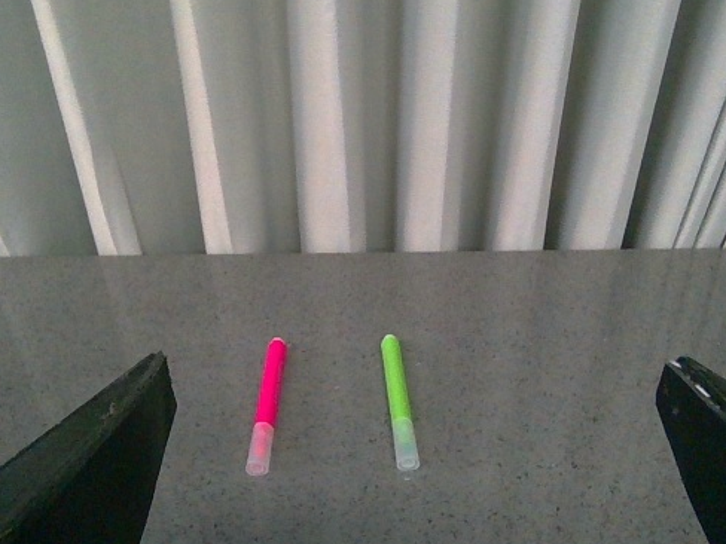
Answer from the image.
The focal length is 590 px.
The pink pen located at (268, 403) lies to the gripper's left.
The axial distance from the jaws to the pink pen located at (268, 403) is 253 mm.
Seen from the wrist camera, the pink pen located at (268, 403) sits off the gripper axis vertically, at 264 mm down.
